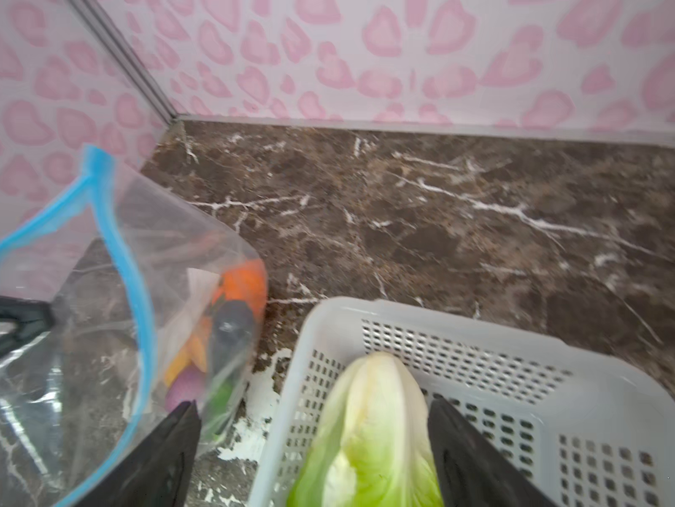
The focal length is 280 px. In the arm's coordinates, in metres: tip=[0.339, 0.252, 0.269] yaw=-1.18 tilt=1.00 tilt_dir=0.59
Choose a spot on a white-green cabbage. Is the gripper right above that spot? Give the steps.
White-green cabbage: at (370, 460)
Spot straight below the gripper: (367, 418)
Error right in the image ≈ 0.000 m
Error up in the image ≈ -0.027 m
Image right, in the arm's axes = (cos(yaw), sin(yaw)) = (cos(-1.18), sin(-1.18)) = (0.381, -0.925)
Image up, in the arm's axes = (-sin(yaw), cos(yaw)) = (0.925, 0.381)
Move = error right * image right + error up * image up = 0.000 * (0.381, -0.925) + (-0.027) * (0.925, 0.381) = (-0.025, -0.010) m
New position = tip + move = (0.339, 0.252) + (-0.025, -0.010) = (0.314, 0.242) m
Distance to move = sqrt((-0.025)^2 + (-0.010)^2) = 0.027 m
Lined up (within 0.02 m)? 0.027 >= 0.02, so no
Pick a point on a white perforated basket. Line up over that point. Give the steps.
White perforated basket: at (576, 416)
Spot straight below the gripper: (367, 418)
Error right in the image ≈ 0.168 m
Error up in the image ≈ 0.000 m
Image right, in the arm's axes = (cos(yaw), sin(yaw)) = (cos(-1.18), sin(-1.18)) = (0.381, -0.925)
Image up, in the arm's axes = (-sin(yaw), cos(yaw)) = (0.925, 0.381)
Move = error right * image right + error up * image up = 0.168 * (0.381, -0.925) + 0.000 * (0.925, 0.381) = (0.064, -0.155) m
New position = tip + move = (0.339, 0.252) + (0.064, -0.155) = (0.403, 0.097) m
Distance to move = sqrt(0.064^2 + (-0.155)^2) = 0.168 m
Lined up to begin with (within 0.02 m)? 0.168 >= 0.02, so no
